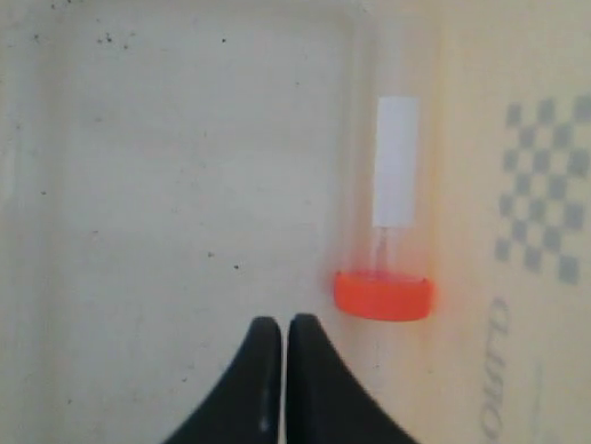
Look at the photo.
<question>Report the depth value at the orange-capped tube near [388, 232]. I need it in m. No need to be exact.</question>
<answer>0.20 m</answer>
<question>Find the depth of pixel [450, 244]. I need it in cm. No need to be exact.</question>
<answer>19 cm</answer>
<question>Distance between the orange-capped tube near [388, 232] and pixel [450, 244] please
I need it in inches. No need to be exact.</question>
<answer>1 in</answer>
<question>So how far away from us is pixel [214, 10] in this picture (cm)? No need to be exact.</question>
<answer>19 cm</answer>
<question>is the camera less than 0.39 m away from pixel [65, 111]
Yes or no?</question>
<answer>yes</answer>
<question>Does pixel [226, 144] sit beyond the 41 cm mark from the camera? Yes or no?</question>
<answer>no</answer>
